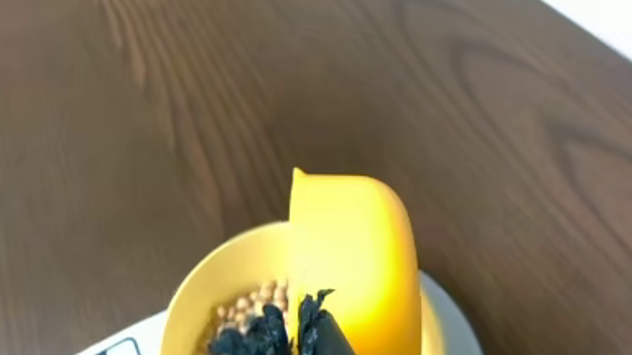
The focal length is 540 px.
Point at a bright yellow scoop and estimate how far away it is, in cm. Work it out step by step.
Position in the image: (353, 235)
Endpoints: (289, 287), (418, 290)
Span in the image = √((418 − 289)² + (290 − 287)²) = 129 px
True span ≈ 3.0 cm
Distance from the camera = focal length × true span / span in the image = 540 × 3.0 / 129 = 12.6 cm
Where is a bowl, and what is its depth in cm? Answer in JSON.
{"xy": [250, 262], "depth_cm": 26.5}
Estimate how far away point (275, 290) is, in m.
0.275
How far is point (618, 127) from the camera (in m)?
0.383
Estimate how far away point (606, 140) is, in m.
0.377
